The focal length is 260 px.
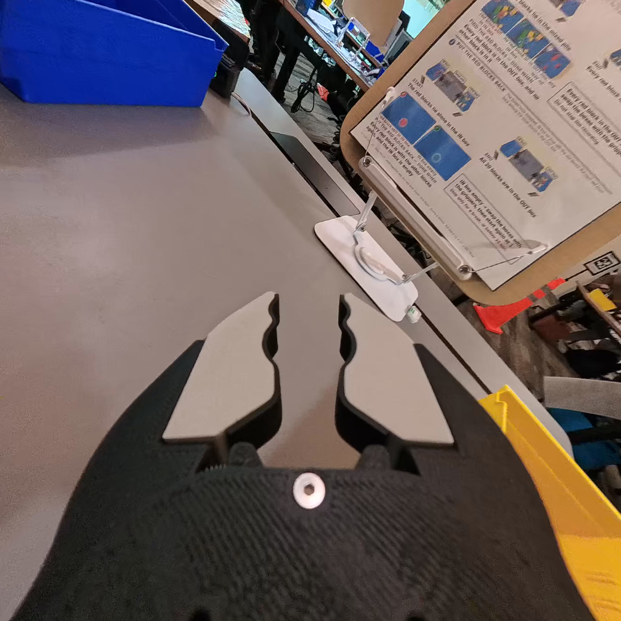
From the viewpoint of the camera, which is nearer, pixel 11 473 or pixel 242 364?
pixel 242 364

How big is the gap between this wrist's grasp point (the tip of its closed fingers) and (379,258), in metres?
0.420

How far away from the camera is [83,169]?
268 millimetres

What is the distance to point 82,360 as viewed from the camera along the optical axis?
18.6 cm

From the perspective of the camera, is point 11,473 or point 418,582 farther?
point 11,473

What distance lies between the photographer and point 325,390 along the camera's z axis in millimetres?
290

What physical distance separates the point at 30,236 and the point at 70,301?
0.066m

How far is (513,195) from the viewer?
1.028ft

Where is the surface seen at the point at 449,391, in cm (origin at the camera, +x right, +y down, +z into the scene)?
(4.1, 2.4, 7.7)

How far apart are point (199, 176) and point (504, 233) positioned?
1.332 ft

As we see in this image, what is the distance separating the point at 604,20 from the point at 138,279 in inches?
21.89

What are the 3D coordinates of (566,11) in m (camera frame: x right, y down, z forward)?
(0.283, -0.330, 0.287)

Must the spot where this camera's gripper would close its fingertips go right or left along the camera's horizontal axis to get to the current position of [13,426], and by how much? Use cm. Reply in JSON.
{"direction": "left", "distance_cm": 17.3}

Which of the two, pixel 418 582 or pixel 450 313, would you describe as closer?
pixel 418 582

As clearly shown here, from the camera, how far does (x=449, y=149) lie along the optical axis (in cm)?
32.5

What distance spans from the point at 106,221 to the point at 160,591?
0.998ft

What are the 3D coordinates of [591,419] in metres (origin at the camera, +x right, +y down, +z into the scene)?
(2.200, 0.850, 2.041)

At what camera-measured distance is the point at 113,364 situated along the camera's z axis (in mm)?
195

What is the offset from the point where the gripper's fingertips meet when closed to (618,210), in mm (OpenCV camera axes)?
(347, -105, 147)

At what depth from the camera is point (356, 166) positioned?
1.208ft

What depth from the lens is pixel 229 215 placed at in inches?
13.96

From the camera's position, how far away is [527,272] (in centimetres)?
32.3

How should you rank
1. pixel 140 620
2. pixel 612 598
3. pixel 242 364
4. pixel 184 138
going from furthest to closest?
pixel 184 138 → pixel 612 598 → pixel 242 364 → pixel 140 620

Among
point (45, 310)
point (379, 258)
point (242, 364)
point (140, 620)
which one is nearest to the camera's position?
point (140, 620)

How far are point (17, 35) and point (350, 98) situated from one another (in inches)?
72.09

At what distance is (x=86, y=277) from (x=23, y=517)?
0.161m

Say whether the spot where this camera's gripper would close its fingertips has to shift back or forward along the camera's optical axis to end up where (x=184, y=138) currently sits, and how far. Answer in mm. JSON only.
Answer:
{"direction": "forward", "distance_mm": 245}
